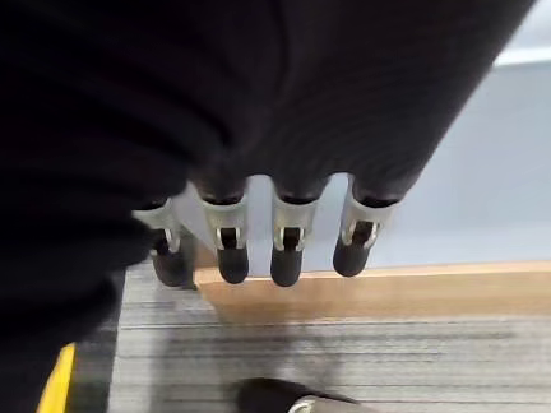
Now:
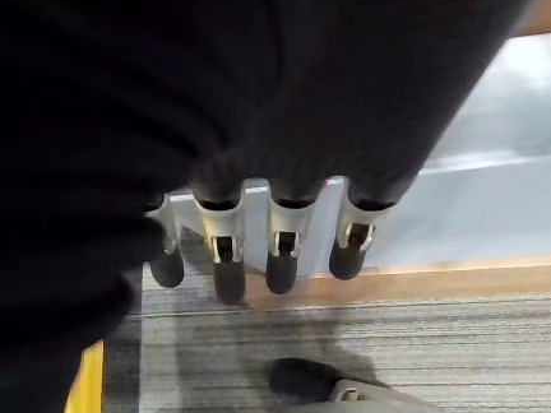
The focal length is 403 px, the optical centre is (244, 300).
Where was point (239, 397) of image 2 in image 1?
[208, 410]
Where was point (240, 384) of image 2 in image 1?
[210, 397]
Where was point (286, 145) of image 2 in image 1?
on the gripper
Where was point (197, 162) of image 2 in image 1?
on the gripper
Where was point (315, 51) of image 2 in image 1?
on the gripper
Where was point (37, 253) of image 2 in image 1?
on the gripper
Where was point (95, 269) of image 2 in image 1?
on the gripper
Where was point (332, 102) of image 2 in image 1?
on the gripper
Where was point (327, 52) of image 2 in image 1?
on the gripper
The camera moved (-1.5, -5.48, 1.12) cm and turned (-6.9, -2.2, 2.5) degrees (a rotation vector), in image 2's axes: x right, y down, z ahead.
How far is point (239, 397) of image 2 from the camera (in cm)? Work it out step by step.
Same point in image 1: (208, 410)
Lens distortion: small
Corrected for the turn = (208, 410) rotated by (6.9, 2.2, -2.5) degrees = (228, 360)
Disparity in y = 360 − 397 = -37 px
Pixels from centre = 360 − 300 = 60 px
Depth = (focal length × move down − pixels from centre × move ahead) / disparity = (403 × (-5.48) − 60 × 1.12) / (-37) = (-2208.44 − 67.2) / (-37) = -2275.64 / (-37) = 61.5 cm
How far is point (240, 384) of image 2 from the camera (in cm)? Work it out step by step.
Same point in image 1: (210, 397)
Lens distortion: small
Corrected for the turn = (210, 397) rotated by (6.9, 2.2, -2.5) degrees = (229, 348)
Disparity in y = 348 − 384 = -36 px
Pixels from centre = 348 − 300 = 48 px
Depth = (focal length × move down − pixels from centre × move ahead) / disparity = (403 × (-5.48) − 48 × 1.12) / (-36) = (-2208.44 − 53.76) / (-36) = -2262.2 / (-36) = 62.8 cm
